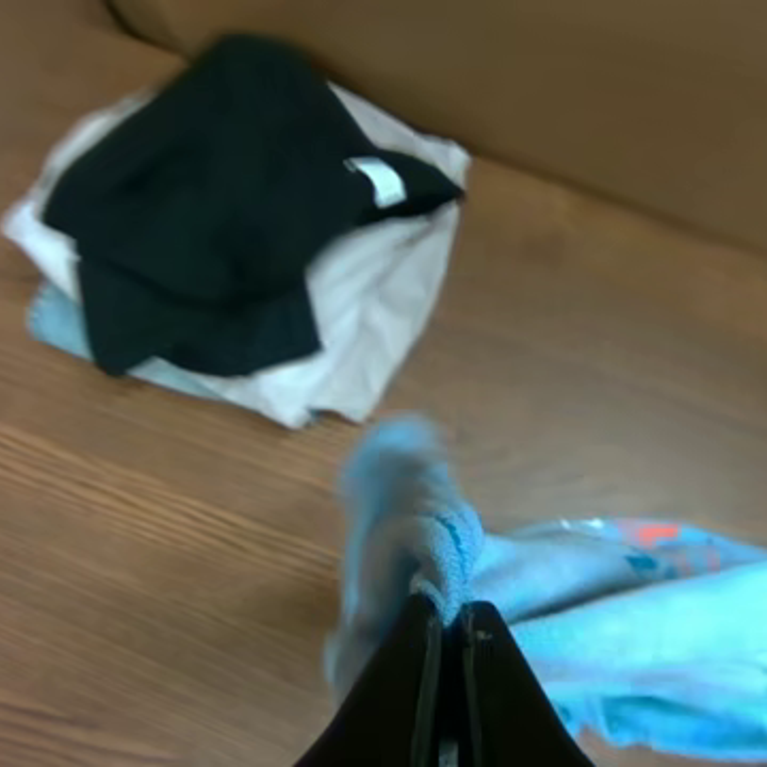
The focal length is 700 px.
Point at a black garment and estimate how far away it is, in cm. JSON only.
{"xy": [203, 203], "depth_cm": 43.6}
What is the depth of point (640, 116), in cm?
51.7
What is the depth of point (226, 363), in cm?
46.0
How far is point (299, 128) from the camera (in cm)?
46.4
